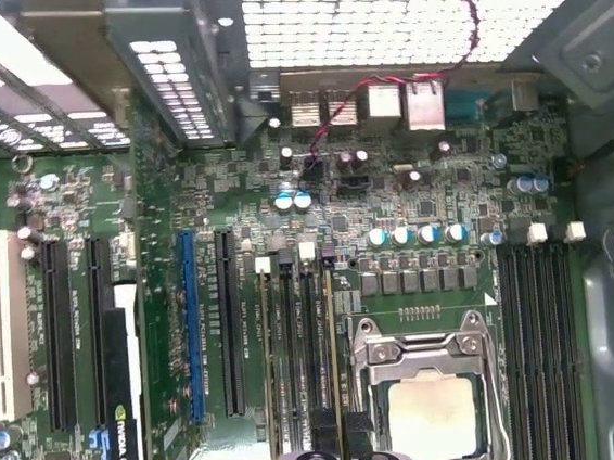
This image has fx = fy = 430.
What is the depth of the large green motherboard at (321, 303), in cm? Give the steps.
Actual size ≈ 28.1 cm
Opposite edges: (27, 316), (581, 292)
Size in the image = sqrt((581 - 27)^2 + (316 - 292)^2) = 555 px
Depth = focal length * actual size / size in the image = 430 * 28.1 / 555 = 21.8 cm
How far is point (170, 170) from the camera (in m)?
0.19
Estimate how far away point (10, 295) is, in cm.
19.4
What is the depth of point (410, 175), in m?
0.21
